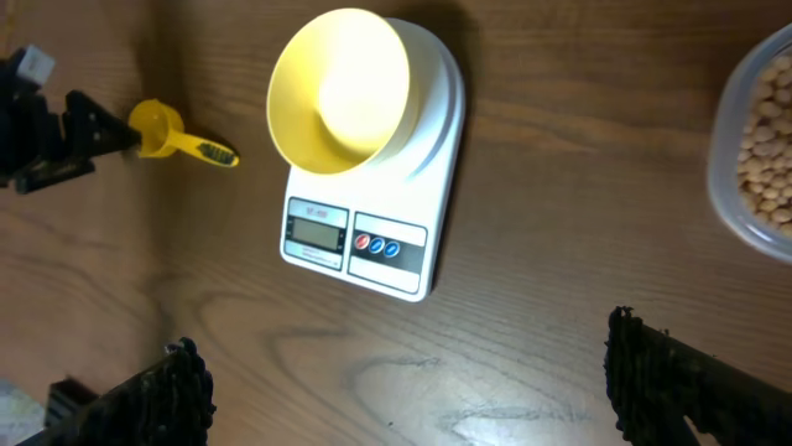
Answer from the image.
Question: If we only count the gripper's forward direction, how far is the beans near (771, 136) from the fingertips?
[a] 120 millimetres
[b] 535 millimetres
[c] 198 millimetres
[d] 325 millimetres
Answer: [a] 120 millimetres

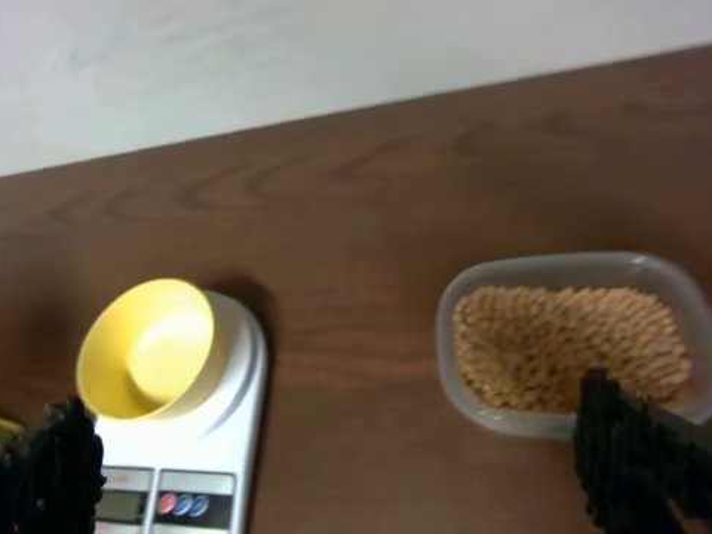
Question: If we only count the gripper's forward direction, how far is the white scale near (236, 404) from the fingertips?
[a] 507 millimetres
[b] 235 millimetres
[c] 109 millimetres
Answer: [b] 235 millimetres

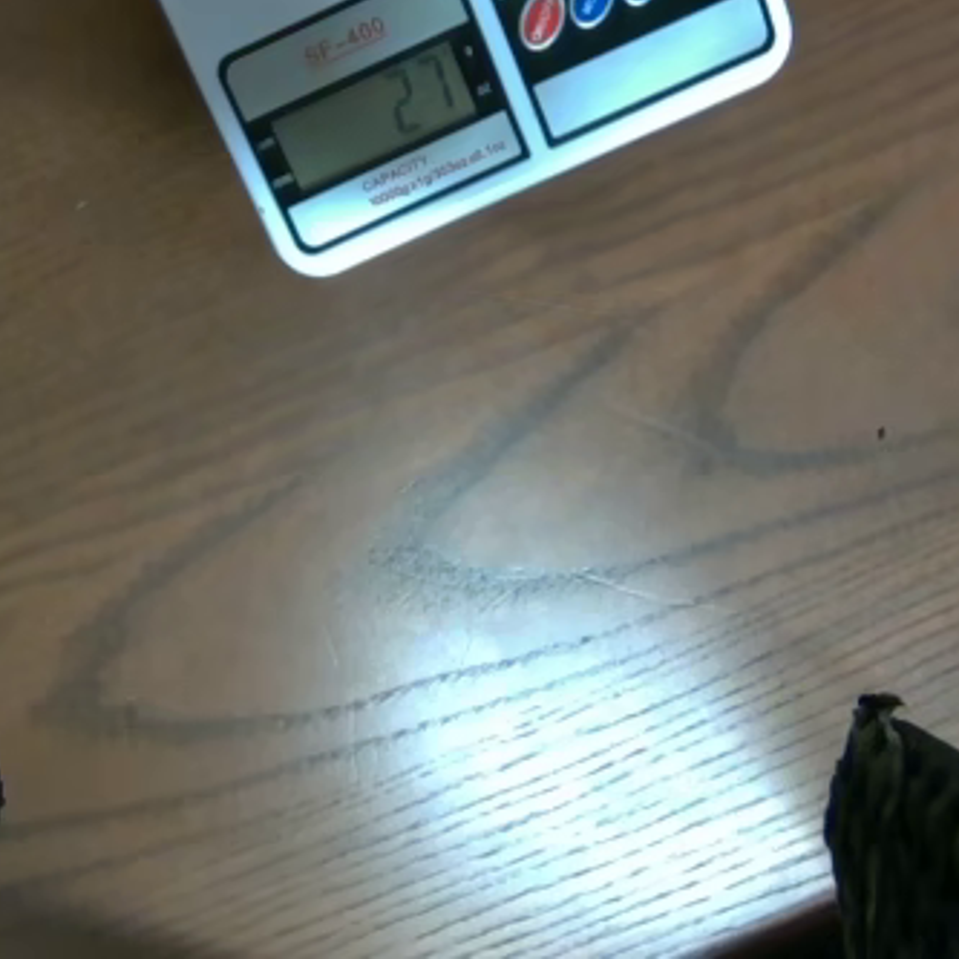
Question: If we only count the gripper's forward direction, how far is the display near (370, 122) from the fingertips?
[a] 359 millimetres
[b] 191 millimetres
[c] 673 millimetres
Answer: [b] 191 millimetres

